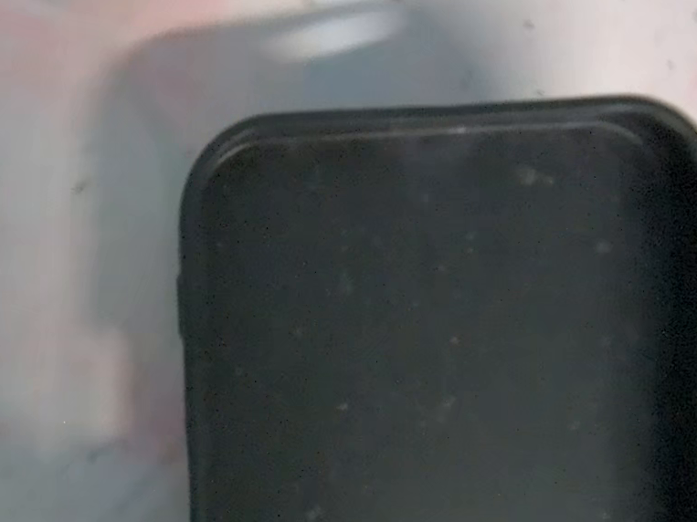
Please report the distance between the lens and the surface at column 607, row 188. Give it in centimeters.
12.4 cm
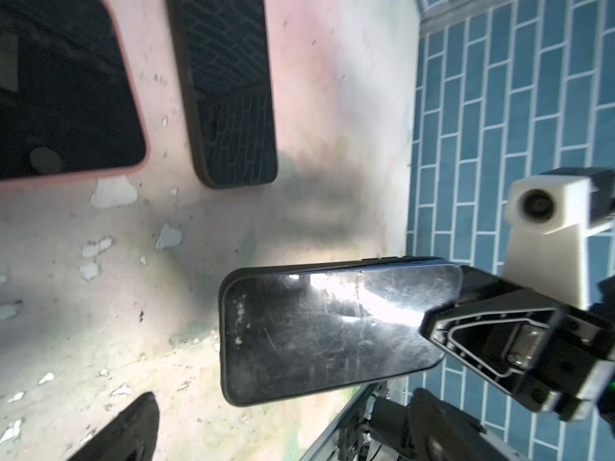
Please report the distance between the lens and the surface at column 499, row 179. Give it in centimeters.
62.4 cm
